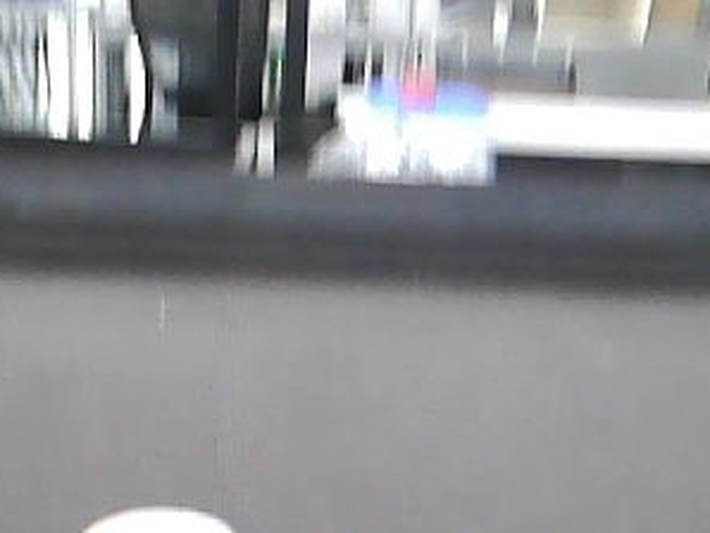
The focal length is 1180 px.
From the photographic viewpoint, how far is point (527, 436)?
657 millimetres

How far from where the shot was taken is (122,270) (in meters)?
0.953

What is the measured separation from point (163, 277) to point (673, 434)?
1.445 ft

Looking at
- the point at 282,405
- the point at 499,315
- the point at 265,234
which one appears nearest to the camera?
the point at 282,405

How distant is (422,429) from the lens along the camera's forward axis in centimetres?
66.2

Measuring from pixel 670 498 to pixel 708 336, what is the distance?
0.290 meters

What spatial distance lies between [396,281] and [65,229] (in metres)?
0.273

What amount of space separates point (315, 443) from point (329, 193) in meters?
0.364

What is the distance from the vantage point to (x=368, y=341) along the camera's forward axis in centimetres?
81.2

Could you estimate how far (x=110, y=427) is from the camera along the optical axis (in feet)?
2.109

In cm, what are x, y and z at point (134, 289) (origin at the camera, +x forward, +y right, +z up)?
(90.3, -17.0, -1.7)

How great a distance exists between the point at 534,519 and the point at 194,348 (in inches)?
11.83

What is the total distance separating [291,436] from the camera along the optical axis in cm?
64.2

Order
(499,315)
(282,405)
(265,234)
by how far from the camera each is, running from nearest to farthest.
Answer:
(282,405) → (499,315) → (265,234)

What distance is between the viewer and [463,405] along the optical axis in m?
0.702

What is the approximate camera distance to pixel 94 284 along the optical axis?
91.2 cm

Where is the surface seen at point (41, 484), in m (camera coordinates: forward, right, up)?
(0.570, -0.154, -0.107)

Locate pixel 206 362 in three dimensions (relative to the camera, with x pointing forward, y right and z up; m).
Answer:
(0.753, -0.096, -0.062)

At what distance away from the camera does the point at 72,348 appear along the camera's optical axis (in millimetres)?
764

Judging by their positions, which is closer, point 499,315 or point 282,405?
point 282,405

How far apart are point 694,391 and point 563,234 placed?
27.0 centimetres
